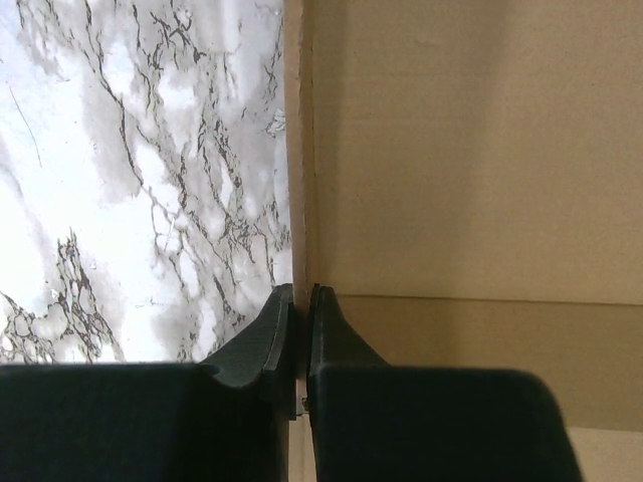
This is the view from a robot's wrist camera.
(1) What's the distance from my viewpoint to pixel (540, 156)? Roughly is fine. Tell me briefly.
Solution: Looks like 6 inches.
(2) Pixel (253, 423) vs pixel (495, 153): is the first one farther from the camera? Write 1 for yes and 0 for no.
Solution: 0
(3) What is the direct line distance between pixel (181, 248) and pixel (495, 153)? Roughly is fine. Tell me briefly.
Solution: Estimated: 6 inches.
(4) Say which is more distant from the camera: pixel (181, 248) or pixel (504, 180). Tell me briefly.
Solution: Pixel (181, 248).
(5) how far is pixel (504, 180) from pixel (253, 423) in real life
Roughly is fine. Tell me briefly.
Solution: Approximately 6 inches.
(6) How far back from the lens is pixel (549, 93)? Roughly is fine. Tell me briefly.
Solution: That's 6 inches.
